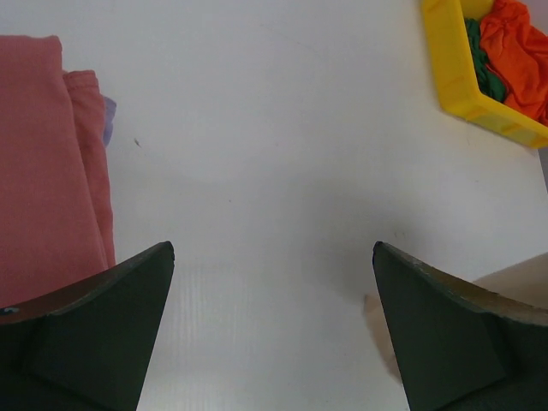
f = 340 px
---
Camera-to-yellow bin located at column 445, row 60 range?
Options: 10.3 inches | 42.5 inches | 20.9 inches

20.9 inches

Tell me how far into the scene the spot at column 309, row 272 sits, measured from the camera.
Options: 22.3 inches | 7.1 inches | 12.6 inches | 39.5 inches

12.6 inches

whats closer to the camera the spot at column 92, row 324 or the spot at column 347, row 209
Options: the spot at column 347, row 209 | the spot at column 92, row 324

the spot at column 92, row 324

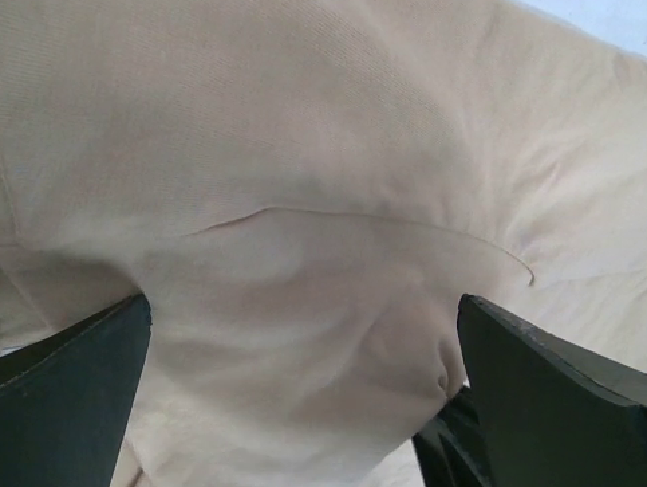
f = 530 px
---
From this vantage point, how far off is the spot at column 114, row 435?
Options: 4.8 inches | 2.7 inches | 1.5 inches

4.8 inches

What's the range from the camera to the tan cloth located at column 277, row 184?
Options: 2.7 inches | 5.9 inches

5.9 inches

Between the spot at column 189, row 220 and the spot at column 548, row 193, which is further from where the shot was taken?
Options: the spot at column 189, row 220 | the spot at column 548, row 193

the spot at column 548, row 193

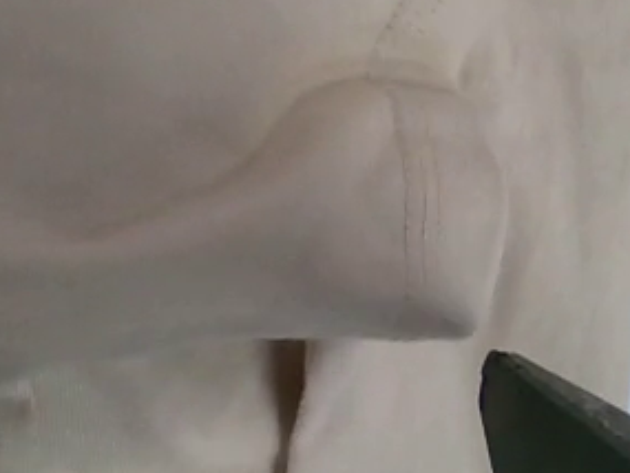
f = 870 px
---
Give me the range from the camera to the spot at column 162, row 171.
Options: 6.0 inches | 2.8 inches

6.0 inches

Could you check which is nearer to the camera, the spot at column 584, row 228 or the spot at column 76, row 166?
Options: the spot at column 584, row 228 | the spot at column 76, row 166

the spot at column 76, row 166

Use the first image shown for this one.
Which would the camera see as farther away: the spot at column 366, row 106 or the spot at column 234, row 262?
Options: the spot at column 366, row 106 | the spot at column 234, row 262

the spot at column 366, row 106

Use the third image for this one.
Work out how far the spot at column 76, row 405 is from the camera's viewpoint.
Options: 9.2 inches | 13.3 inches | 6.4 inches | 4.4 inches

6.4 inches

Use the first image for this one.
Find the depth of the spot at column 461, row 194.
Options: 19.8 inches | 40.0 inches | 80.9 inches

19.8 inches

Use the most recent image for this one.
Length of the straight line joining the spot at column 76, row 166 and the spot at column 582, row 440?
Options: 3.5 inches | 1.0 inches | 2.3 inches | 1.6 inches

3.5 inches

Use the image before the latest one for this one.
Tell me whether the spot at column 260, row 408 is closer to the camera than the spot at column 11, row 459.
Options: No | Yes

No

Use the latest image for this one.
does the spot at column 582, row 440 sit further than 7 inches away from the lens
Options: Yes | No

No

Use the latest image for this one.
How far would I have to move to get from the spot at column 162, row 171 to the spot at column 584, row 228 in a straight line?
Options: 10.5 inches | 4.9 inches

4.9 inches

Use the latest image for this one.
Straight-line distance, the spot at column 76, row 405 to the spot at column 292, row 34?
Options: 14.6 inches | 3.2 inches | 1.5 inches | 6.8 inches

3.2 inches

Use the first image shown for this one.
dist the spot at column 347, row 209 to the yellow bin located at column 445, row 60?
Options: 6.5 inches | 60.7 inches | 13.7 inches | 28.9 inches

13.7 inches

